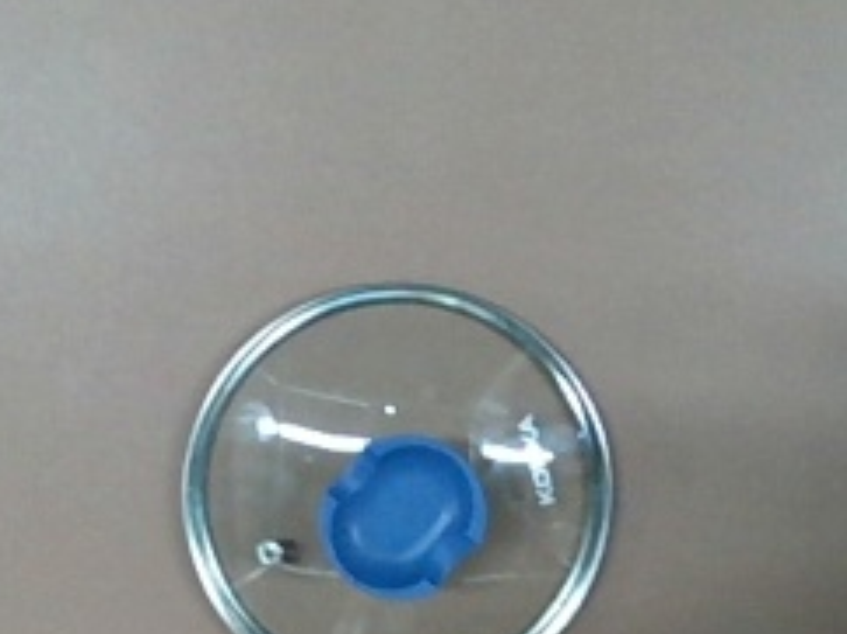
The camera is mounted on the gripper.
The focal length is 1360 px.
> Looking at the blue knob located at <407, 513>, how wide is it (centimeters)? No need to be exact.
6 centimeters
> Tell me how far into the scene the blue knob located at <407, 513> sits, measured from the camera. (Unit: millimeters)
500 millimeters
